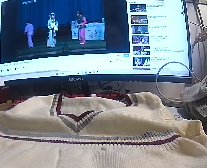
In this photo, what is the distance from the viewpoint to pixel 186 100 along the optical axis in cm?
41.6

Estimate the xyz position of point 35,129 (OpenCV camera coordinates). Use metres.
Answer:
(-0.123, 0.081, 0.353)

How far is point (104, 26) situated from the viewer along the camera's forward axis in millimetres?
548

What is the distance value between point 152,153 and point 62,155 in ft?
0.358

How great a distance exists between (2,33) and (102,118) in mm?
467

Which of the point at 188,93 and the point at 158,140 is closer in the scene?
the point at 158,140

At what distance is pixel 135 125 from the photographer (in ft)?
1.065

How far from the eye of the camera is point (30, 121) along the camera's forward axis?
1.190 ft

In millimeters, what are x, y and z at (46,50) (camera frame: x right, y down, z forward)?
(-160, -99, 575)

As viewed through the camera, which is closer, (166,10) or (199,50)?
(166,10)

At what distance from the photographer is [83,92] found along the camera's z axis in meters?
0.589

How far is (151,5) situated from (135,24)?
0.245ft

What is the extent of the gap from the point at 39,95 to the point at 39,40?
0.170m

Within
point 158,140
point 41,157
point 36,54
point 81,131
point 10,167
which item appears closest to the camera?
point 10,167

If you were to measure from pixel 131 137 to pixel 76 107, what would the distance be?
0.192 metres

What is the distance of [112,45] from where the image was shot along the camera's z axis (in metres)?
0.545

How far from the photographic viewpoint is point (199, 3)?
62.1 centimetres

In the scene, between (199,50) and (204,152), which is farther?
(199,50)

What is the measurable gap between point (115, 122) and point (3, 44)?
468 millimetres

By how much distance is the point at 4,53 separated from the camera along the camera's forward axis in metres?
0.597

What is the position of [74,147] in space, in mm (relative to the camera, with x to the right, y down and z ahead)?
(-38, 83, 259)

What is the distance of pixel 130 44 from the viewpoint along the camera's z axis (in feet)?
1.759

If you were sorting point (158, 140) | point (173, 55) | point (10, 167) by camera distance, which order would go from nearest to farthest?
point (10, 167)
point (158, 140)
point (173, 55)
